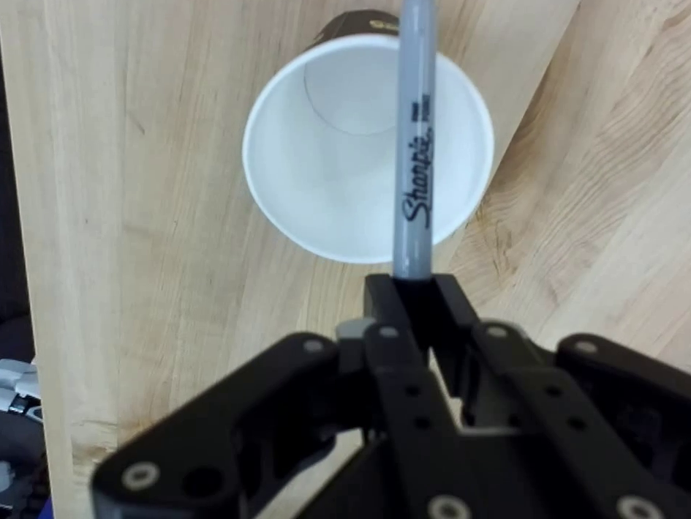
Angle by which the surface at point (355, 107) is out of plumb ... 87°
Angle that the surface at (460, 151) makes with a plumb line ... 37°
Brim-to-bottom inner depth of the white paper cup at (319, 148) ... 10.7 cm
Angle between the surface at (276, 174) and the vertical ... 5°
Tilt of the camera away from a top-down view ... 37°
